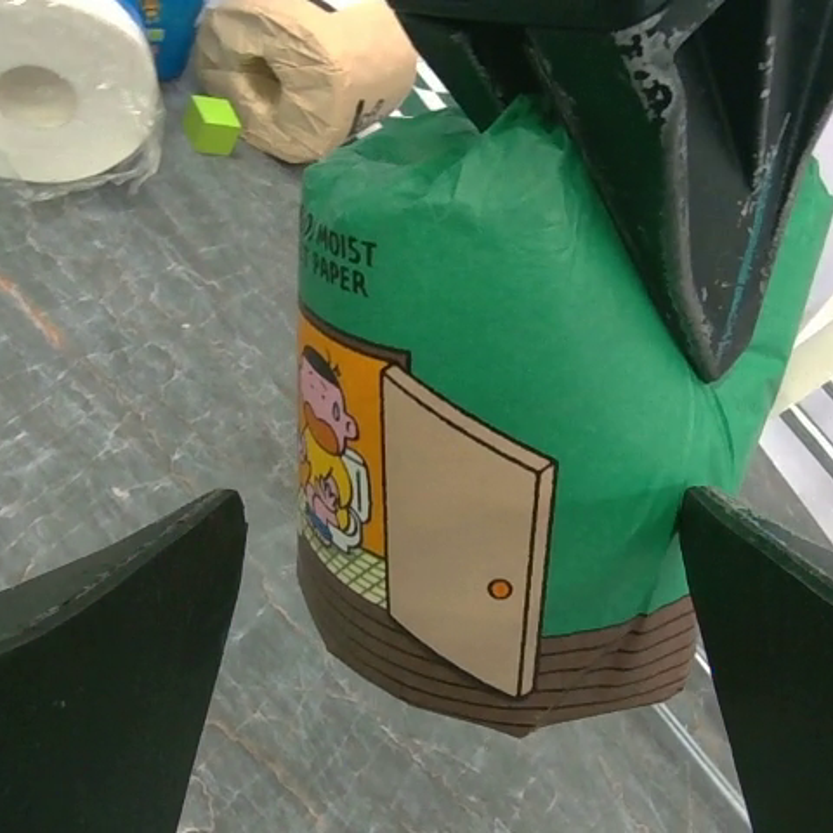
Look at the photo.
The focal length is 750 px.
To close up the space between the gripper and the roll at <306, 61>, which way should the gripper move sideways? Left.
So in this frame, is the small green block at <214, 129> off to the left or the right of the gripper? Left.
